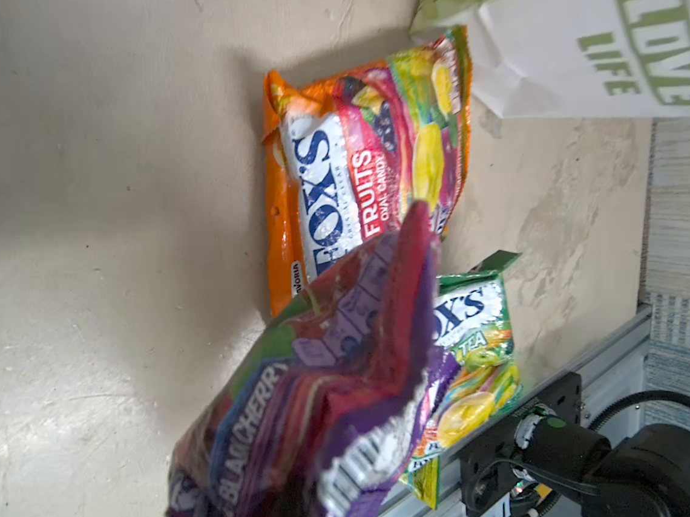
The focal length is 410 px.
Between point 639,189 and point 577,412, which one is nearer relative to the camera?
point 577,412

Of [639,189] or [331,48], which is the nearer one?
[331,48]

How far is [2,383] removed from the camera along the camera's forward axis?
0.159 metres

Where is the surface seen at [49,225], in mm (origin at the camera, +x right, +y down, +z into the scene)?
(-127, -13, 164)

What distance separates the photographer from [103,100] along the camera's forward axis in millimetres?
173

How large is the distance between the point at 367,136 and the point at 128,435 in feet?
0.609

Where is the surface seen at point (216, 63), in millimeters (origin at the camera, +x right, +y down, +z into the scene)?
(-65, -91, 202)

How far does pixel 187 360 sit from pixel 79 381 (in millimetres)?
49

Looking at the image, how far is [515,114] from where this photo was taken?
309 mm

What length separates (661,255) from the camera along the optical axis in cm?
58.6

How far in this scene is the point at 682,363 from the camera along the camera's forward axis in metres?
0.593

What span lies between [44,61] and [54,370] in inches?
4.85

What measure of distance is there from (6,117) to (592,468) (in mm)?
450

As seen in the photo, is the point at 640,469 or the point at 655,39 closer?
the point at 655,39

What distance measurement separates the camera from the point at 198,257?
0.205 meters

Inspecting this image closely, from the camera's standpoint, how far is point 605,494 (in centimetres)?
33.4

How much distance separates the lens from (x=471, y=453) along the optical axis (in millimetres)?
364
